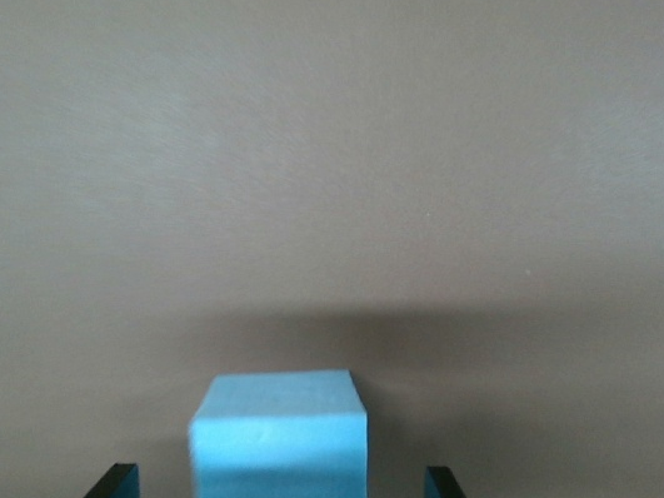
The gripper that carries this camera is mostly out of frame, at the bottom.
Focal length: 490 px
measured depth of the blue block seen at (280,479):
5.8 inches
